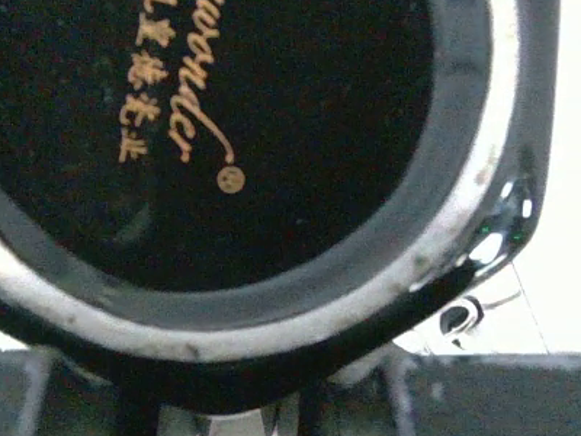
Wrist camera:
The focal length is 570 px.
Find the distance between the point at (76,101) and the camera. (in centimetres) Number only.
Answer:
7.0
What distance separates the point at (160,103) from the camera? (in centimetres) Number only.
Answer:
7.2
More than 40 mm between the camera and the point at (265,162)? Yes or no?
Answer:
yes
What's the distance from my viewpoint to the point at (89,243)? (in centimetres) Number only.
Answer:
7.1
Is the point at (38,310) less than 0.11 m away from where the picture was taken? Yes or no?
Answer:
yes
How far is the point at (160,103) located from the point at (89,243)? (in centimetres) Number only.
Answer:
2.0
